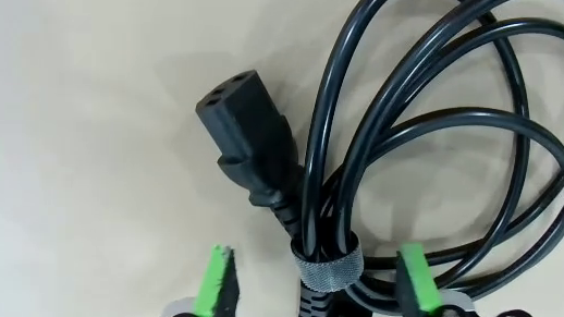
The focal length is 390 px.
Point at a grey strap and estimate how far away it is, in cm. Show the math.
Location: (327, 265)
Edges: (299, 272), (362, 266)
Apparent size = √((362 - 299)² + (272 - 266)²) = 63 px
True size ≈ 2.2 cm
Depth = focal length × true size / apparent size = 390 × 2.2 / 63 = 13.6 cm
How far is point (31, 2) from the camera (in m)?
0.11
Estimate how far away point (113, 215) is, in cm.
14.7
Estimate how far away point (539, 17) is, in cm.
12.9
